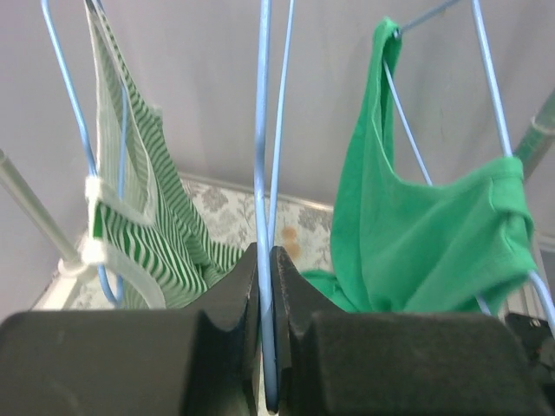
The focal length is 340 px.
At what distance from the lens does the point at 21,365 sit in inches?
1.18

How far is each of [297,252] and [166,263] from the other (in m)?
0.391

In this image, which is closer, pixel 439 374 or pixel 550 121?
pixel 439 374

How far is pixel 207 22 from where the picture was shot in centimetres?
51.4

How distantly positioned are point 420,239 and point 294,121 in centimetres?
40.5

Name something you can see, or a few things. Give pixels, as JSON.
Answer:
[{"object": "thin light-blue wire hanger", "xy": [262, 173]}]

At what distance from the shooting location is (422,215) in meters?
0.239

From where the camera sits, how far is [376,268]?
1.178 feet

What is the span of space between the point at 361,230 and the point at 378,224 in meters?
0.085

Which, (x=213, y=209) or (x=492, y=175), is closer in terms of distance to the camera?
(x=492, y=175)

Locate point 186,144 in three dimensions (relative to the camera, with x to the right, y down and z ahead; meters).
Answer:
(-0.178, -0.142, 0.723)

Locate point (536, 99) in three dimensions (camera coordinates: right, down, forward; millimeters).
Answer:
(365, -154, 462)

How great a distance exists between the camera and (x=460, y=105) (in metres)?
0.496

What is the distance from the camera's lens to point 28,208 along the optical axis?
0.450 metres

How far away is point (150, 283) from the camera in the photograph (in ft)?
0.749

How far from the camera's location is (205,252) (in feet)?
1.621

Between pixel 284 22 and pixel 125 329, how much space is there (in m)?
0.529

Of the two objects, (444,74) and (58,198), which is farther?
(58,198)
